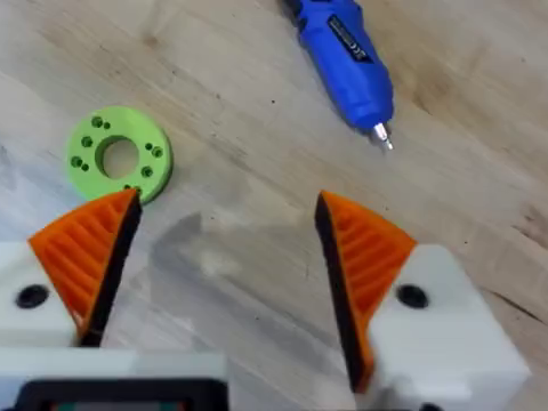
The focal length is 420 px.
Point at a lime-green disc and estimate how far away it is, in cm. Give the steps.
Location: (118, 159)
Opposite edges: (67, 151), (172, 157)
Span in pixels = √((172 − 67)² + (157 − 151)²) = 105 px
True span ≈ 9.0 cm
Depth = focal length × true span / span in pixels = 420 × 9.0 / 105 = 36.0 cm
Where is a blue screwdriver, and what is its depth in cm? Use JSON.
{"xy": [345, 51], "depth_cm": 34.3}
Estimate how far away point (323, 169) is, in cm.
37.7
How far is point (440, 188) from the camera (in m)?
0.38
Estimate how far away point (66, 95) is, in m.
0.38
